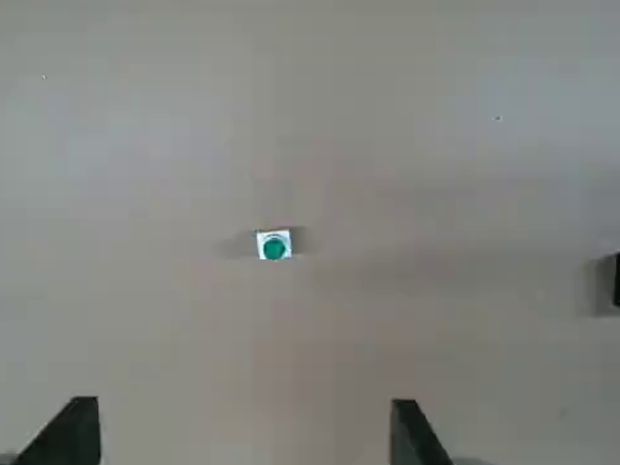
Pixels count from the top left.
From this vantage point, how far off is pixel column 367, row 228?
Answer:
around 60.6 centimetres
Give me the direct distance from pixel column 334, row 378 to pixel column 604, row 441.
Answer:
around 36.9 centimetres
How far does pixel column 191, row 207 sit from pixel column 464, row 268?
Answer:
around 34.2 centimetres
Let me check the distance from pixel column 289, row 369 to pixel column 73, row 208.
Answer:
around 33.3 centimetres
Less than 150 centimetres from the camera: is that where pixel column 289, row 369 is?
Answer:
yes
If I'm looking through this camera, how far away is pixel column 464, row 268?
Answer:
around 62.2 centimetres
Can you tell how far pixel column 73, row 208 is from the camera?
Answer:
around 57.9 centimetres
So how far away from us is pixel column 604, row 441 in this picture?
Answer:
around 67.0 centimetres
